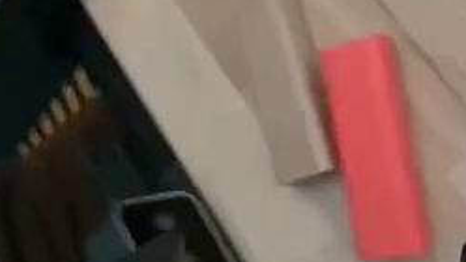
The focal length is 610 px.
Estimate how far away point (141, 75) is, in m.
0.291
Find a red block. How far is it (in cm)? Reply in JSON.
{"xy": [373, 146], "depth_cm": 21.0}
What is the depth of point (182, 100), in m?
0.276
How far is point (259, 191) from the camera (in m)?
0.252
